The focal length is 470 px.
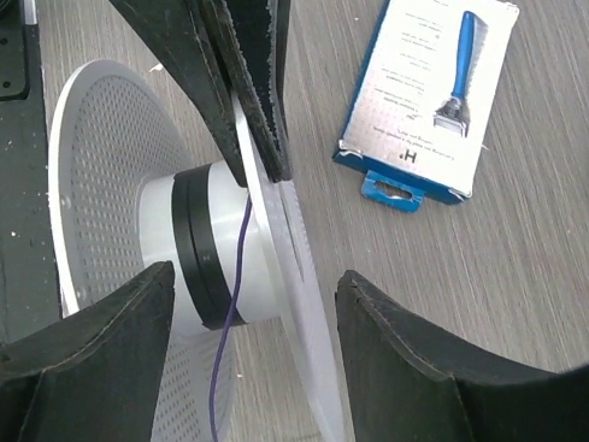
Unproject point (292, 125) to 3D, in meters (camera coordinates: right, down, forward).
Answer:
(-0.003, -0.083, 0.412)

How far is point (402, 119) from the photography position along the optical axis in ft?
1.29

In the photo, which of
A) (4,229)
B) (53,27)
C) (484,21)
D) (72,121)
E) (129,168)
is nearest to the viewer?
(72,121)

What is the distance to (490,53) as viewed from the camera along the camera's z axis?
42.0 centimetres

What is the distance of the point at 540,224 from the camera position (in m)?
0.43

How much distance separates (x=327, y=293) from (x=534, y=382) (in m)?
0.34

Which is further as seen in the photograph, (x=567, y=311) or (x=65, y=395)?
(x=567, y=311)

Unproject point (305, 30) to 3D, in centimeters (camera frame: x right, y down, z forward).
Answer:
(0.9, -17.5, 43.3)

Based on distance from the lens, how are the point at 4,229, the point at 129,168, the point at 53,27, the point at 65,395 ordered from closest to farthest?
the point at 65,395 → the point at 129,168 → the point at 4,229 → the point at 53,27

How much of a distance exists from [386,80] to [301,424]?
285 mm

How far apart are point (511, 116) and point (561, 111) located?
0.05m

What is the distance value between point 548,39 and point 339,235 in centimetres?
29.2

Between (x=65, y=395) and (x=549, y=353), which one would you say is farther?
(x=549, y=353)

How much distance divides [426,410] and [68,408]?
5.4cm

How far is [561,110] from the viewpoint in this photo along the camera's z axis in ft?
1.50

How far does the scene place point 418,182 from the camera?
15.40 inches

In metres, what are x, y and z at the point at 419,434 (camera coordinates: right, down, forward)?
(0.020, 0.034, 0.075)

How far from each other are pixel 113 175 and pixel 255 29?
9.2 cm

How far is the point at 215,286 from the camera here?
0.20m

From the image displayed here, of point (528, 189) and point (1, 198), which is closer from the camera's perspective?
point (1, 198)

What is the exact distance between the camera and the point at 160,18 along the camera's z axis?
11.3cm

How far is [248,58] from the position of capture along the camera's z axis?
12.7cm

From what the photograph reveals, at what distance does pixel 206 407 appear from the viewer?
0.22m
